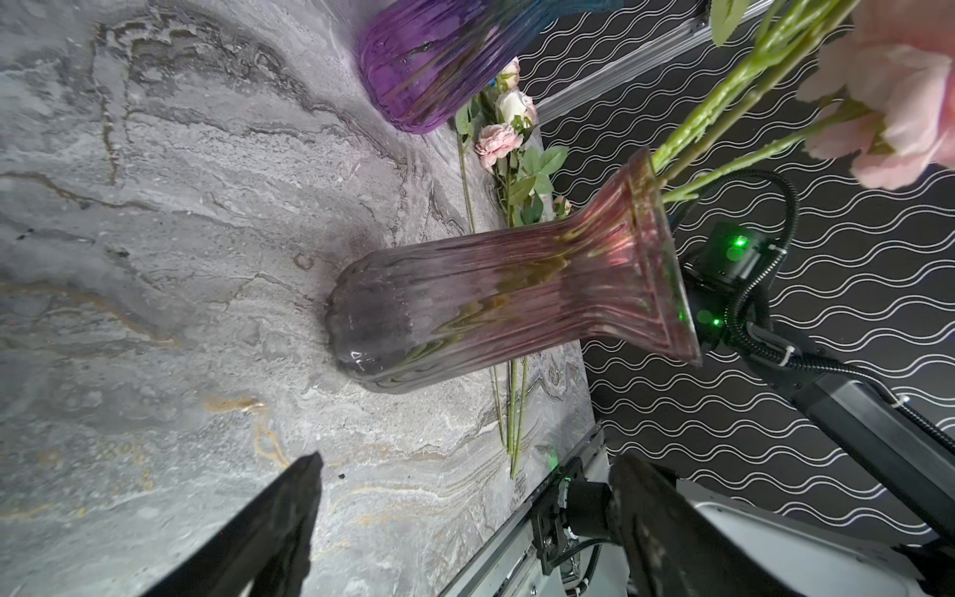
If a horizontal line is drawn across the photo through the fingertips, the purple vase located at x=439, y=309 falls above it.
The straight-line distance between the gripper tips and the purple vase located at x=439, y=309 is 104 millimetres.
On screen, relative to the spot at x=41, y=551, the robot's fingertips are higher.
